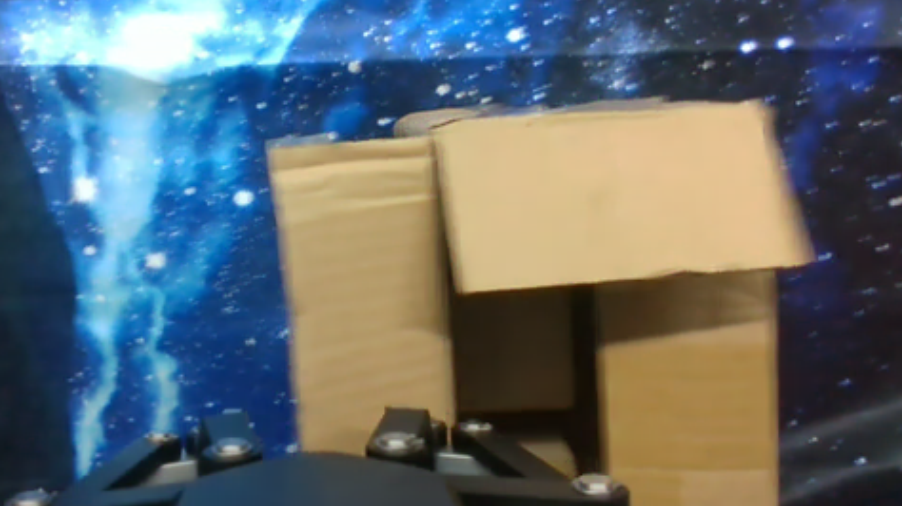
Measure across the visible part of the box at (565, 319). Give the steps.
Actual span: about 16.1 cm
Edge pixels: (292, 319), (773, 319)
Span in pixels = 773 - 292 = 481 px
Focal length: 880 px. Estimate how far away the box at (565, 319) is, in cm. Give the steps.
Depth = focal length * actual span / span in pixels = 880 * 16.1 / 481 = 29.5 cm
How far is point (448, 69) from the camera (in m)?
0.421
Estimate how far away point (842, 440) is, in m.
0.445
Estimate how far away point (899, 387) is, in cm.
44.5
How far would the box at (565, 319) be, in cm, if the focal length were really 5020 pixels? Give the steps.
Depth = focal length * actual span / span in pixels = 5020 * 16.1 / 481 = 168.0 cm
